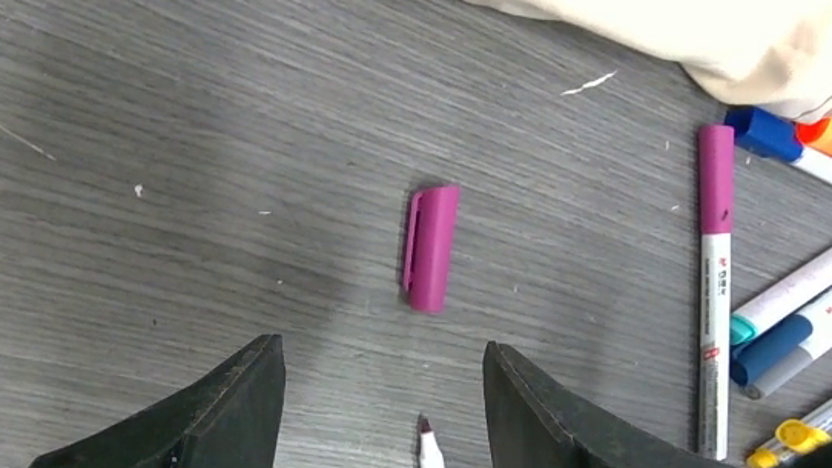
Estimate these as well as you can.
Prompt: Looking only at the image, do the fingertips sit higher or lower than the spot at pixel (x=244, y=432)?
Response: higher

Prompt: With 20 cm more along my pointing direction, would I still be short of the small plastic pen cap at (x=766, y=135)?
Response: nope

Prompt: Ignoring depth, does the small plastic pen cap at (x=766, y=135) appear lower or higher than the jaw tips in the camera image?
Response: higher

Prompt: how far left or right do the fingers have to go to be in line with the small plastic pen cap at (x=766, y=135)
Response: 14.9 cm right

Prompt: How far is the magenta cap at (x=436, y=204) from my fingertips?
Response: approx. 6.4 cm

